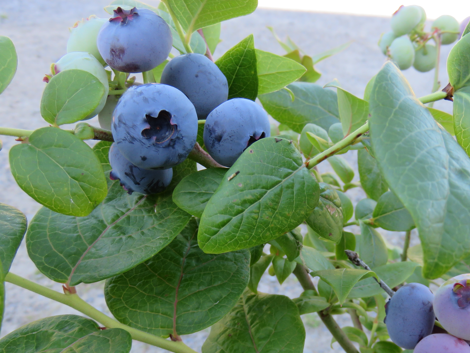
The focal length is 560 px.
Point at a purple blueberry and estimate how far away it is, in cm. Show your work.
Position in the image: (154, 126)
Opposite edges: (121, 95), (186, 156)
Apparent size = √((186 - 121)² + (156 - 95)²) = 89 px
Actual size ≈ 1.7 cm
Depth = focal length · actual size / apparent size = 560 · 1.7 / 89 = 10.7 cm
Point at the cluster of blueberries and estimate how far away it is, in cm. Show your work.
Position in the image: (160, 104)
Opposite edges: (78, 24), (229, 165)
Apparent size = √((229 - 78)² + (165 - 24)²) = 207 px
Actual size ≈ 4.0 cm
Depth = focal length · actual size / apparent size = 560 · 4.0 / 207 = 10.8 cm
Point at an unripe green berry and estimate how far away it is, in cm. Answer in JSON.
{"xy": [86, 37], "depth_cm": 11.7}
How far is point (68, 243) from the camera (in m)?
0.134
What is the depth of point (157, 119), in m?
0.103
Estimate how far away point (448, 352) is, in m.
0.134
